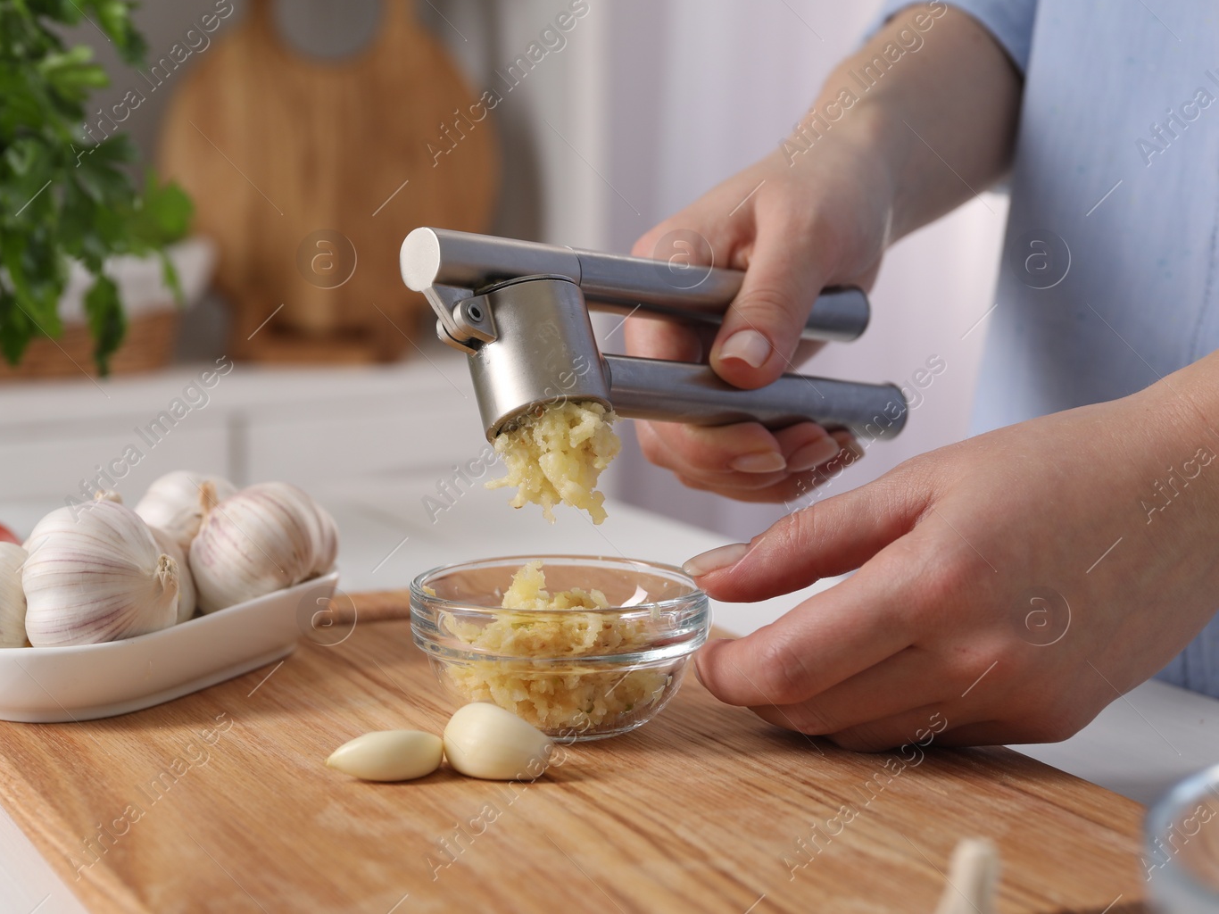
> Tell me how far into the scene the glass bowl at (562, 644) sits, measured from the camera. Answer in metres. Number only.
0.641
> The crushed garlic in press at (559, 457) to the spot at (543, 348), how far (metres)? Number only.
0.036
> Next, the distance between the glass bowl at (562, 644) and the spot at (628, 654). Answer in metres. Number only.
0.021
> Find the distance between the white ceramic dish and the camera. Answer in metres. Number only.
0.652
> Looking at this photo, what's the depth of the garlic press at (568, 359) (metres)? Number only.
0.619
